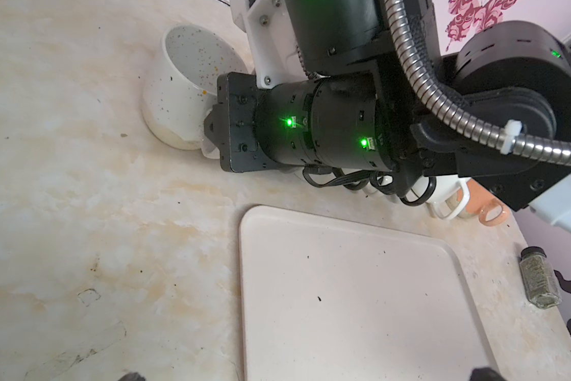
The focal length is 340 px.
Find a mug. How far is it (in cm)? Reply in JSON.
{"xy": [187, 95], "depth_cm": 31.4}
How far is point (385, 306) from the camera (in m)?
0.44
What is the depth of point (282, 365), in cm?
32.6
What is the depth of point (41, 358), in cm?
23.9
